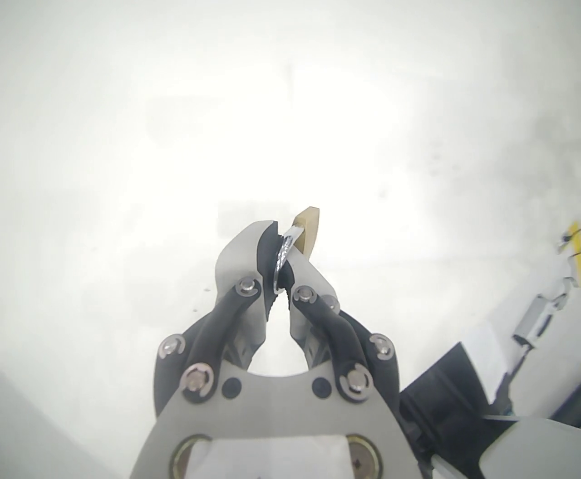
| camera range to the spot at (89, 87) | 6.7 inches |
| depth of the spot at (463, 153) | 9.2 inches |
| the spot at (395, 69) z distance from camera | 8.3 inches |
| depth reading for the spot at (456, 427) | 23.5 inches |
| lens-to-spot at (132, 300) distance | 7.7 inches |
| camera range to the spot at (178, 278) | 7.9 inches |
